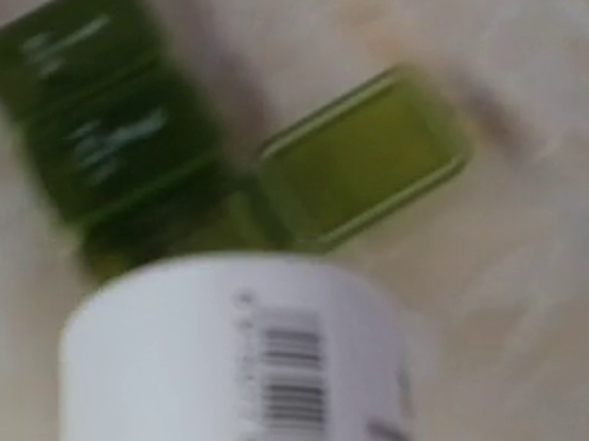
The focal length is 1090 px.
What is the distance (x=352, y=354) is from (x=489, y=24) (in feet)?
0.619

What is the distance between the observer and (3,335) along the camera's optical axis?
25.0cm

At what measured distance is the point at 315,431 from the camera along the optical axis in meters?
0.085

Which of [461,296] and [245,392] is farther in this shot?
[461,296]

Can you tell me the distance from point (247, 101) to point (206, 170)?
0.037 m

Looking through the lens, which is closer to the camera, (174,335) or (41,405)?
(174,335)

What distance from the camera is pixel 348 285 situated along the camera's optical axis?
93mm

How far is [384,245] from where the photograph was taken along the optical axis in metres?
0.247

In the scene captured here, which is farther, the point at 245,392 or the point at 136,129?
the point at 136,129

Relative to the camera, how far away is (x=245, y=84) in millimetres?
267

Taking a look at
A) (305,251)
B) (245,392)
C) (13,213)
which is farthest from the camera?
(13,213)

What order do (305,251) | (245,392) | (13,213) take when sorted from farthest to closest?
(13,213) → (305,251) → (245,392)

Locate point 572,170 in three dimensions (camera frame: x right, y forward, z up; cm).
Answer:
(6.4, 24.8, 1.2)

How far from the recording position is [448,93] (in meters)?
0.259

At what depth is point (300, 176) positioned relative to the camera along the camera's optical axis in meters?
0.233

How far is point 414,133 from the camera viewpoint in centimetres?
23.1

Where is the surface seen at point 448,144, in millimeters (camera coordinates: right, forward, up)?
(32, 229, 16)

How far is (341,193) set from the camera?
0.755 ft

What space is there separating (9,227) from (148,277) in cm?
17.8

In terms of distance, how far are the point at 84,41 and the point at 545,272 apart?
0.117 m

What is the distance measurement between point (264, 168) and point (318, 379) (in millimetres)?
150

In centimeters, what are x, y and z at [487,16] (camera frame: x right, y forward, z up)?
(4.7, 26.5, 5.0)

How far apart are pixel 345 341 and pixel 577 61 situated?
0.186 metres
